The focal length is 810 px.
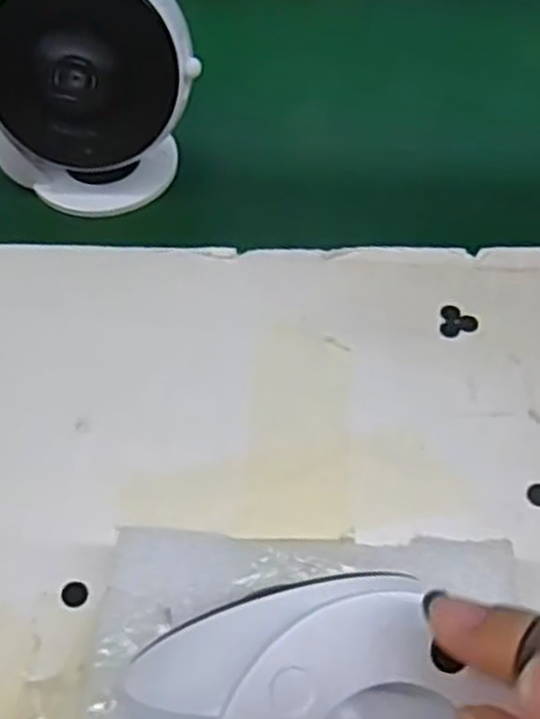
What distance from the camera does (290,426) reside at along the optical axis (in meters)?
0.369

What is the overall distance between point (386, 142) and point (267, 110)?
0.643 feet

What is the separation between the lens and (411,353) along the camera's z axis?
1.293 ft

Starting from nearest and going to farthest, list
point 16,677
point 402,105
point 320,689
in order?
point 320,689
point 16,677
point 402,105

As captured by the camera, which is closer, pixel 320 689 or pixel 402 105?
pixel 320 689

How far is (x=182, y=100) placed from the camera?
0.421 meters

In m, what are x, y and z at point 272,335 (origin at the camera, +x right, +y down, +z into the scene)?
(0.001, -0.012, 0.398)

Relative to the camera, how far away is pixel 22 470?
1.173 ft

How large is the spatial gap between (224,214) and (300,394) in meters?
1.013

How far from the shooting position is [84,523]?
0.345 m

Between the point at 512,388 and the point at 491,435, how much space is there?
1.14 inches

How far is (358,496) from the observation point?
1.146 feet

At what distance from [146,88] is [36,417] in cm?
17.2

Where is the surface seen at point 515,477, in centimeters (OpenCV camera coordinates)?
(10.6, 5.1, 35.7)

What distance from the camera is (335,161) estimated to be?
1.325m

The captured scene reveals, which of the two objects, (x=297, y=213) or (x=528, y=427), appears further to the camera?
(x=297, y=213)

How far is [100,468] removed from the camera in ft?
1.169

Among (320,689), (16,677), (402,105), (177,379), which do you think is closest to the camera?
(320,689)

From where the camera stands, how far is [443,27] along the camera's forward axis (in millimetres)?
1201

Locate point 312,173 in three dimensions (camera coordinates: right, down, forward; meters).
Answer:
(0.069, -0.305, 1.335)

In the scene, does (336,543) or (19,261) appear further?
(19,261)

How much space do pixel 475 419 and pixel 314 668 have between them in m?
0.212

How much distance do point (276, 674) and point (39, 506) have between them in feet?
0.643
